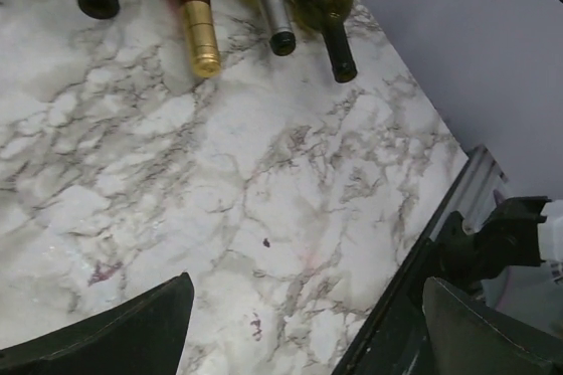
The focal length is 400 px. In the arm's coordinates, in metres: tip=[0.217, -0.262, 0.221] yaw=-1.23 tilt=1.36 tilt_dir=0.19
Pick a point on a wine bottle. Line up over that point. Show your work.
Wine bottle: at (271, 12)
Where the gripper would land: (155, 352)
Gap right in the image ≈ 0.040 m
Gap up in the image ≈ 0.353 m
Image right, in the arm's axes = (cos(yaw), sin(yaw)) = (cos(-1.23), sin(-1.23)) = (0.334, -0.942)
Image up, in the arm's axes = (-sin(yaw), cos(yaw)) = (0.942, 0.334)
Move = gap right × image right + gap up × image up = 0.040 × (0.334, -0.942) + 0.353 × (0.942, 0.334) = (0.346, 0.080) m
Target = tip + move = (0.217, -0.262) + (0.346, 0.080) = (0.563, -0.182) m
Length of the move = √(0.346² + 0.080²) = 0.355 m
Lined up before moving (within 0.02 m)? 0.355 ≥ 0.02, so no
